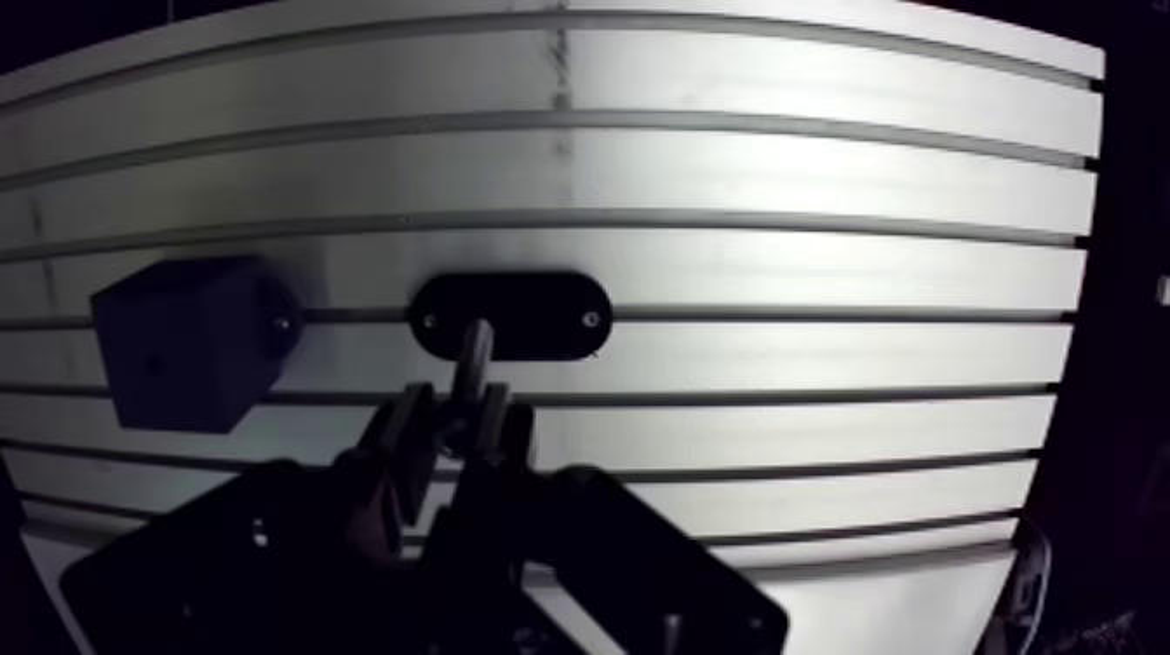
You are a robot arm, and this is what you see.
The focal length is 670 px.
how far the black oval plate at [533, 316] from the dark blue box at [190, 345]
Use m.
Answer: Best guess: 0.172 m.
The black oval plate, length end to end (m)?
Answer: I'd say 0.104 m.
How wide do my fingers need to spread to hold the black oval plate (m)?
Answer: It measures about 0.043 m.
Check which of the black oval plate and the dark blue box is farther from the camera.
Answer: the black oval plate
